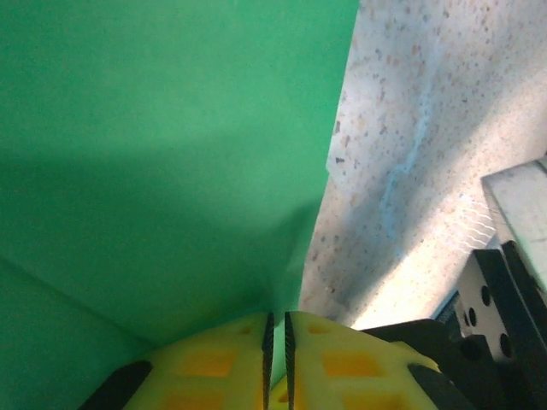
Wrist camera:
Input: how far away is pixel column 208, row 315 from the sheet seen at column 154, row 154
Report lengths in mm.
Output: 41 mm
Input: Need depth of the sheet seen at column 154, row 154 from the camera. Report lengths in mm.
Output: 51 mm
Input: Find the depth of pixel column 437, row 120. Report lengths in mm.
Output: 126 mm
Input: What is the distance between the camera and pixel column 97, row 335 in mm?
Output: 56 mm
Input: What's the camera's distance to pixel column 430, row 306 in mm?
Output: 288 mm
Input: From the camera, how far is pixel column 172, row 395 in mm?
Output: 55 mm
